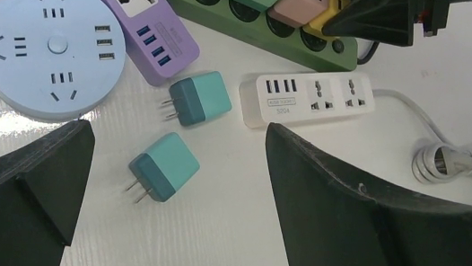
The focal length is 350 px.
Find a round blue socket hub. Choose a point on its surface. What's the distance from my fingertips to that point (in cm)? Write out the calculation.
Where the fingertips would meet: pixel (178, 127), depth ≈ 15.0 cm
Round blue socket hub: pixel (53, 45), depth ≈ 27.1 cm
Ahead = object depth - fingertip depth = 27.1 - 15.0 = 12.1 cm
Right of the fingertips ≈ -10.1 cm
Down from the fingertips ≈ -5.0 cm
Distance = sqrt(ahead^2 + right^2 + down^2) = sqrt(12.1^2 + (-10.1)^2 + (-5.0)^2) = 16.5 cm
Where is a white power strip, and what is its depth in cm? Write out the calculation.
Location: (286, 99)
Edge pixels: (304, 74), (309, 122)
Size in the image = sqrt((309 - 304)^2 + (122 - 74)^2) = 48 px
Real size ≈ 5.0 cm
Distance = focal length * real size / size in the image = 350 * 5.0 / 48 = 36.5 cm
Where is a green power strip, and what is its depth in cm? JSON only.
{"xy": [292, 44], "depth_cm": 37.1}
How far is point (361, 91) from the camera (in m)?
0.39
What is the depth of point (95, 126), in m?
0.30
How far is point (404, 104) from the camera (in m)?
0.46
